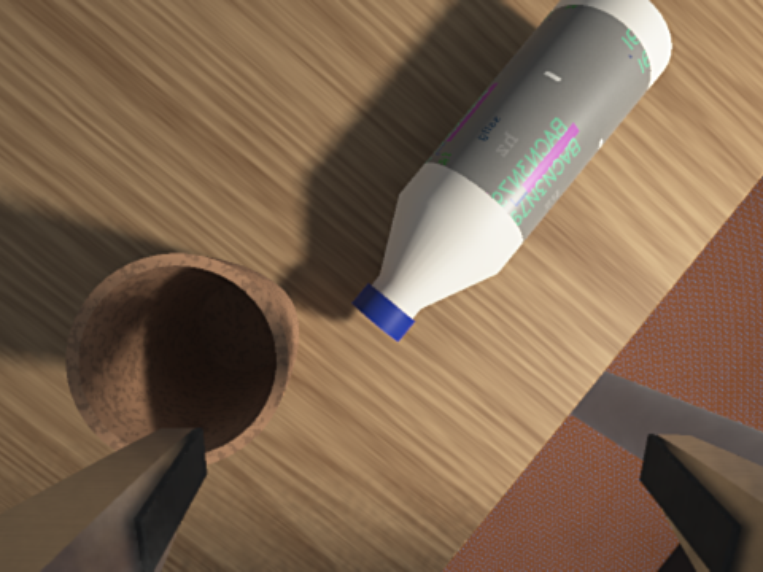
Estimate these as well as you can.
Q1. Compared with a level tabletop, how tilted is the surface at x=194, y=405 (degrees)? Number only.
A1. 86

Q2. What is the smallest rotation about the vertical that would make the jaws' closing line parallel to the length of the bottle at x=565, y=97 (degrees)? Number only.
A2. 51

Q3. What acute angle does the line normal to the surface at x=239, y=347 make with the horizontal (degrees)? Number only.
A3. 90

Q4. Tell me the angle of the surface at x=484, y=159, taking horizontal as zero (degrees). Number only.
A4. 22

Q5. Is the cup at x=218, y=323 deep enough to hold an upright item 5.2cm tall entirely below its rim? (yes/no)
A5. Yes

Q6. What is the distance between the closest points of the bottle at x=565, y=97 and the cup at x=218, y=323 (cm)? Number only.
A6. 2.7

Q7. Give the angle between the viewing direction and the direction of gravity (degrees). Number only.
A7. 4

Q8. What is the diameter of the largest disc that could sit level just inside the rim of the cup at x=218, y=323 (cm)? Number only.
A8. 6.3

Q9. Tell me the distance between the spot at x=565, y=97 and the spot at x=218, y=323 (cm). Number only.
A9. 20.1

